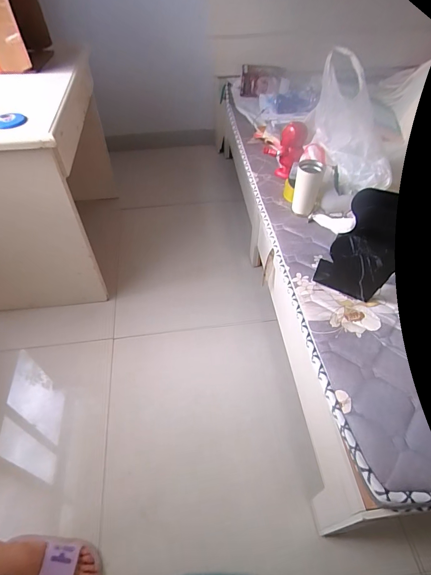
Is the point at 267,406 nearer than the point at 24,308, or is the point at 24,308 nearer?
the point at 267,406

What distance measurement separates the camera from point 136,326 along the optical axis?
1.427 m

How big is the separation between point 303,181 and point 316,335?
528mm

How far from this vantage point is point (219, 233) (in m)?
1.890

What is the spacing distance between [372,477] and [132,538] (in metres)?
0.726

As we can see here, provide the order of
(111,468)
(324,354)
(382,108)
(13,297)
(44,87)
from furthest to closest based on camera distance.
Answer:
(382,108) → (13,297) → (44,87) → (111,468) → (324,354)

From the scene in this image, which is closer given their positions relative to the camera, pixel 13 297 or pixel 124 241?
pixel 13 297

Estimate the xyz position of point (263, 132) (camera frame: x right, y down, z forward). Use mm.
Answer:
(210, -684, 1499)

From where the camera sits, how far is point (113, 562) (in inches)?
36.70

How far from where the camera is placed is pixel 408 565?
0.863 m

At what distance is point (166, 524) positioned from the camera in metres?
0.994

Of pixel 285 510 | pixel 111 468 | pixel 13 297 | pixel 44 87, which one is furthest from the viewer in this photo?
pixel 13 297

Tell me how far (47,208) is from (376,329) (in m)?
1.024

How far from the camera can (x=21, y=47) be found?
1.091m

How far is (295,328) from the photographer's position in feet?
4.063

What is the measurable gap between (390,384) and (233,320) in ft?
2.408

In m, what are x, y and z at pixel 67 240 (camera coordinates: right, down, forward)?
(-0.524, -0.167, 1.201)

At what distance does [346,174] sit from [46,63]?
119.3 cm

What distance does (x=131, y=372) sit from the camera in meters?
1.305

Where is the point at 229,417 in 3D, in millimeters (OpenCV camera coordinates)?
(49, 456, 1192)

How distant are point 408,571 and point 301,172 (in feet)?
3.698

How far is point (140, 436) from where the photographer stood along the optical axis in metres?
1.177

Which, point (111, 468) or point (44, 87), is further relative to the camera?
point (44, 87)
